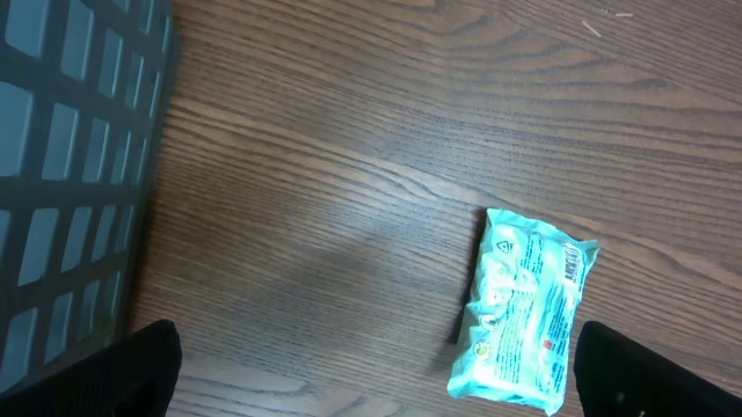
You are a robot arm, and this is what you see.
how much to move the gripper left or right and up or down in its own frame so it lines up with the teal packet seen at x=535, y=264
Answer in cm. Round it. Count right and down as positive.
11, 7
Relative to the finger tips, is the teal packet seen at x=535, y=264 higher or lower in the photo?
higher
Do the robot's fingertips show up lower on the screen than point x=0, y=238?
yes
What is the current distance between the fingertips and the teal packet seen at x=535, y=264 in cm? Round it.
19
